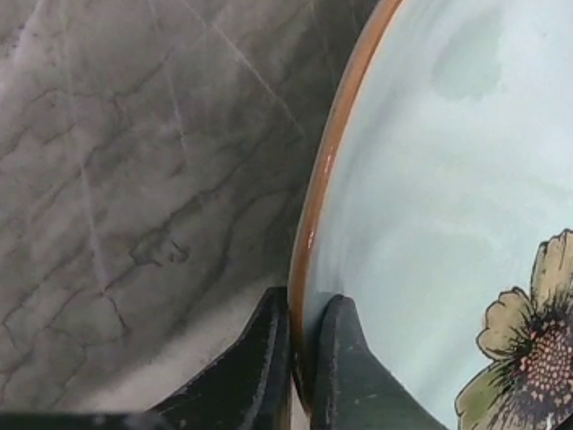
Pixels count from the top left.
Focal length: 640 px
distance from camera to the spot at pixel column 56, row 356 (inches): 5.5
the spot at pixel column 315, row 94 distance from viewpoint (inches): 6.1
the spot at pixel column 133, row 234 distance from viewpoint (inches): 5.5
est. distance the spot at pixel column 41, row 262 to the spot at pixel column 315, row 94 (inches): 2.8
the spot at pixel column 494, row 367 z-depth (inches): 8.5
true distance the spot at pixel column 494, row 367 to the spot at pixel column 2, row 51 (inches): 7.0
